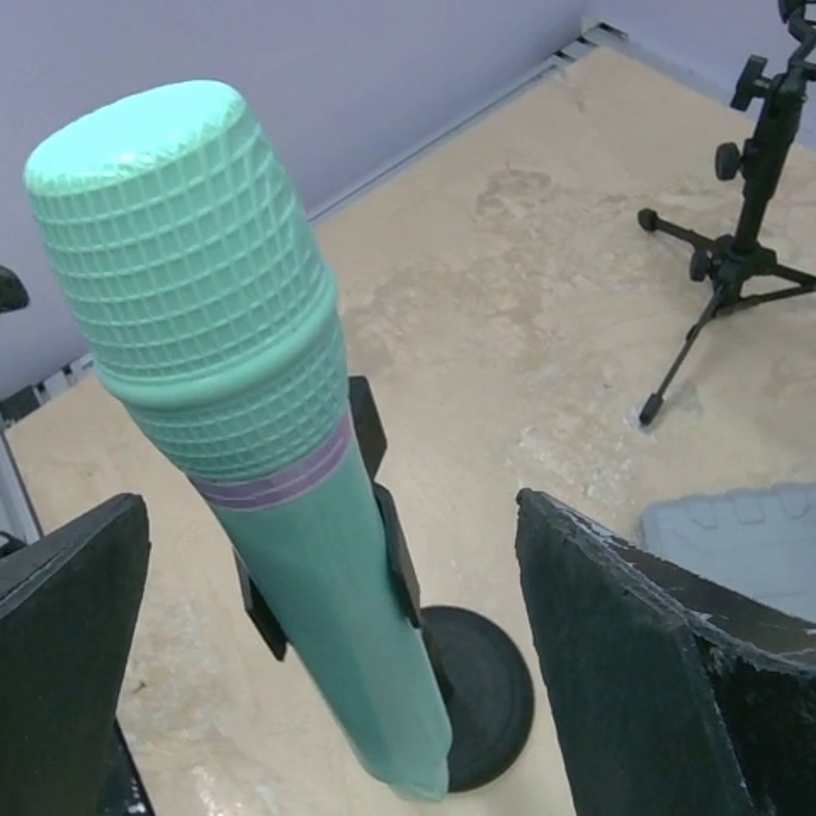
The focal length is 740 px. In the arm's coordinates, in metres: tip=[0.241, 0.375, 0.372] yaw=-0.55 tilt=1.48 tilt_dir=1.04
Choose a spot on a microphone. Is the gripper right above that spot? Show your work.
Microphone: at (196, 279)
Where the gripper would land: (346, 590)
Gap right in the image ≈ -0.004 m
Gap up in the image ≈ 0.013 m
Image right, in the arm's axes = (cos(yaw), sin(yaw)) = (cos(-0.55), sin(-0.55)) = (0.853, -0.523)
Image up, in the arm's axes = (-sin(yaw), cos(yaw)) = (0.523, 0.853)
Move = gap right · image right + gap up · image up = -0.004 · (0.853, -0.523) + 0.013 · (0.523, 0.853) = (0.003, 0.013) m
Goal = tip + move = (0.241, 0.375) + (0.003, 0.013) = (0.244, 0.388) m
Distance to move = √(0.003² + 0.013²) = 0.013 m
Lined up (within 0.02 m)? 0.013 < 0.02, so yes
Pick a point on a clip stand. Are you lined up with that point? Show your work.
Clip stand: at (481, 672)
Where the gripper would land: (346, 590)
Gap right in the image ≈ 0.014 m
Gap up in the image ≈ 0.084 m, after correcting for the viewing angle (in raw pixels, the point is below the landing spot)
Image right, in the arm's axes = (cos(yaw), sin(yaw)) = (cos(-0.55), sin(-0.55)) = (0.853, -0.523)
Image up, in the arm's axes = (-sin(yaw), cos(yaw)) = (0.523, 0.853)
Move = gap right · image right + gap up · image up = 0.014 · (0.853, -0.523) + 0.084 · (0.523, 0.853) = (0.056, 0.064) m
Goal = tip + move = (0.241, 0.375) + (0.056, 0.064) = (0.297, 0.439) m
Distance to move = √(0.056² + 0.064²) = 0.085 m
Lined up (within 0.02 m)? 0.085 ≥ 0.02, so no
